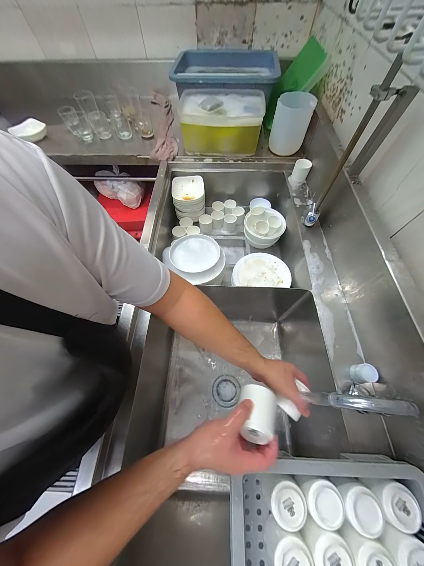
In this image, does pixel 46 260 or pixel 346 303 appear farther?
pixel 346 303

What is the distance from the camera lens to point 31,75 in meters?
1.139

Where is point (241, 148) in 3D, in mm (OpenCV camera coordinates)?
(136, -612, 844)

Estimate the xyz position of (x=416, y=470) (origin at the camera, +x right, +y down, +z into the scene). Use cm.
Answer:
(37.6, 34.5, 34.2)

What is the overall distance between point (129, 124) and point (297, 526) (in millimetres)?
1518

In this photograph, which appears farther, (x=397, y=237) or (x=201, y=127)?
(x=201, y=127)

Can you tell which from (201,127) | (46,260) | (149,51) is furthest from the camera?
(149,51)

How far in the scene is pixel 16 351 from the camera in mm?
161

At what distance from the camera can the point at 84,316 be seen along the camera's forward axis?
8.75 inches

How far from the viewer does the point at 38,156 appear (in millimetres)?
176

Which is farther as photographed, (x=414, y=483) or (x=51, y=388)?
(x=414, y=483)

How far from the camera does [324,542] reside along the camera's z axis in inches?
12.09

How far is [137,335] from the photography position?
52.8 cm

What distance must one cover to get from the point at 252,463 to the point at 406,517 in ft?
0.981

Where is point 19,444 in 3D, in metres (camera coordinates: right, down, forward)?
(-0.173, 0.145, 0.167)

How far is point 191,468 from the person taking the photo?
0.279 meters

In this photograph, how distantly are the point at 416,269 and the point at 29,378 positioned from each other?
68.0 centimetres

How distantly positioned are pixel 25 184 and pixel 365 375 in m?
0.684

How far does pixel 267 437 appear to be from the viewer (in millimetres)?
301

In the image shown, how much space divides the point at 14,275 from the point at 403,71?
2.412 feet

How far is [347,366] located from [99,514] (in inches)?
23.18

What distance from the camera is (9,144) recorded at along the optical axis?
16.0 centimetres

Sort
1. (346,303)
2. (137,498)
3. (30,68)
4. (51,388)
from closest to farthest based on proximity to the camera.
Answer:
(51,388) < (137,498) < (346,303) < (30,68)
